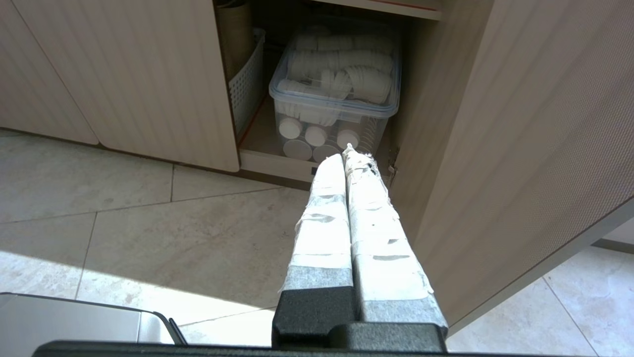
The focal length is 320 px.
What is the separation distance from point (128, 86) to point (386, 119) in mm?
615

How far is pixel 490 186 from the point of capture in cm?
35.1

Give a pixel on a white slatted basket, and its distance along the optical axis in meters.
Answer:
[245, 85], 0.881 meters

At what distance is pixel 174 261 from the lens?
0.786 metres

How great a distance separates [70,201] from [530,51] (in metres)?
1.074

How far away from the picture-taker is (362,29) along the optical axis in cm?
101.0

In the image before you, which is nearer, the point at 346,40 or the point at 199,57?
the point at 199,57

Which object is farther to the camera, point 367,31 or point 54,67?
point 367,31

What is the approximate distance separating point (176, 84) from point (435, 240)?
0.627 meters

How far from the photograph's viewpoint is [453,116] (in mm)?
471

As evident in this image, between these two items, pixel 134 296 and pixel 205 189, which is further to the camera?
pixel 205 189

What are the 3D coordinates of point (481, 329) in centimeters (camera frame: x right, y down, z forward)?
(37.7, 34.4, 73.5)

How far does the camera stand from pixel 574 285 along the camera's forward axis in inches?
32.82

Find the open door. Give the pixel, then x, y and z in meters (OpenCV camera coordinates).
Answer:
[520,148], at (0.193, -0.031, 0.303)

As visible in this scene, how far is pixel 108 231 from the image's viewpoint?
825 millimetres

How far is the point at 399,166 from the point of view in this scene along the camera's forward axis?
0.750 metres

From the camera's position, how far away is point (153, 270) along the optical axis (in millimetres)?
768

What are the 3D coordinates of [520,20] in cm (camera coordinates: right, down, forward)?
(20.8, -16.7, 32.4)

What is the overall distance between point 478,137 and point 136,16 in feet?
2.100
